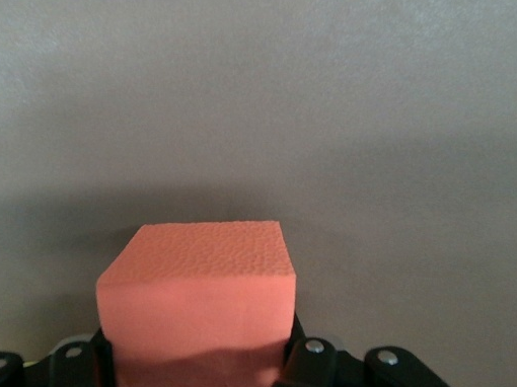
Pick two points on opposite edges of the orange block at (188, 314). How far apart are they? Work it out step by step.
Physical span: about 6.0 cm
Edge pixels: (99, 314), (293, 314)
Apparent span = 293 - 99 = 194 px
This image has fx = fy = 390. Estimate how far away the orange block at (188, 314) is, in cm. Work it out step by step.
Distance = focal length * physical span / apparent span = 390 * 6.0 / 194 = 12.1 cm
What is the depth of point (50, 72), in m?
0.19
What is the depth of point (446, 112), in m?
0.18
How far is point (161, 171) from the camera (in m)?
0.19
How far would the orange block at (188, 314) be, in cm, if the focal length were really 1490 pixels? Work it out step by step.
Distance = focal length * physical span / apparent span = 1490 * 6.0 / 194 = 46.1 cm
